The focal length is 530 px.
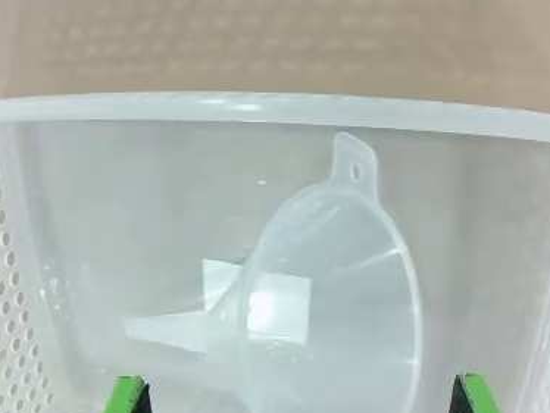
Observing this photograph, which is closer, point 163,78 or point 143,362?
point 163,78

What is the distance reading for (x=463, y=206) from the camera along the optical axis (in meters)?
0.195

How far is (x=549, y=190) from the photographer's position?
0.182 metres

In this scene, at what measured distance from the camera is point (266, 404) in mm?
257

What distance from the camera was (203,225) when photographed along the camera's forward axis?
0.234 meters

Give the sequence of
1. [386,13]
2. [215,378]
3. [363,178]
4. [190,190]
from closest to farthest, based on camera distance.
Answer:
[386,13], [363,178], [190,190], [215,378]

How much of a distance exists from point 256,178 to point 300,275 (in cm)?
4.6

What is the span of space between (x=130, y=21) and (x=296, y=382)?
0.183 m

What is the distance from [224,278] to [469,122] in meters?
0.151

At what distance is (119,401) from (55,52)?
6.92 inches

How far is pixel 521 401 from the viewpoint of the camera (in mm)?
212

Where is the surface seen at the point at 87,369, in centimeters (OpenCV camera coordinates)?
(-11.3, 9.6, 29.4)

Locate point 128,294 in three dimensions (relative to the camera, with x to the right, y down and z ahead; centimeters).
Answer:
(-7.5, 4.4, 26.2)

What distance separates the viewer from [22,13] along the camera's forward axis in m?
0.228

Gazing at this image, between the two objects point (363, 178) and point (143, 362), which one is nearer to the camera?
point (363, 178)

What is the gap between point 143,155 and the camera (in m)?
0.232

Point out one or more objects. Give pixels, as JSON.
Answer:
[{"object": "clear funnel", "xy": [331, 332]}]

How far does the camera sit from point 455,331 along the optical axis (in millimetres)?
212
